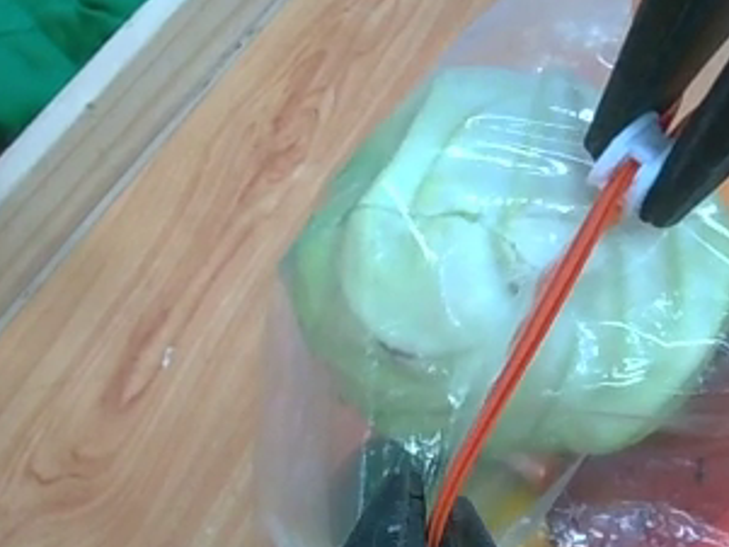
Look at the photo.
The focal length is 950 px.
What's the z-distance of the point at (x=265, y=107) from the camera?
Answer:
0.476 m
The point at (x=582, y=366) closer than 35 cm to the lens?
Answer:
Yep
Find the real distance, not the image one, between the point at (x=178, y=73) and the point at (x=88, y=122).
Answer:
0.059 m
